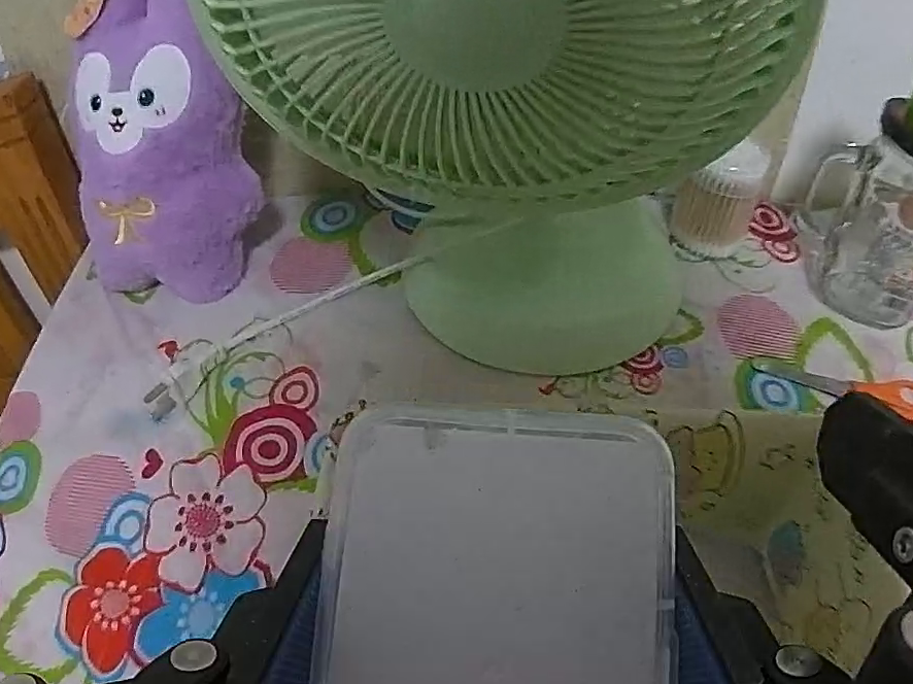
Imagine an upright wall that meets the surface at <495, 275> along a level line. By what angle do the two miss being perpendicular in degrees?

21

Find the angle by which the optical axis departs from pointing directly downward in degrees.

41

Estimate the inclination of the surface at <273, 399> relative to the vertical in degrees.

90

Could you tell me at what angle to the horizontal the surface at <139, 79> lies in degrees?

52

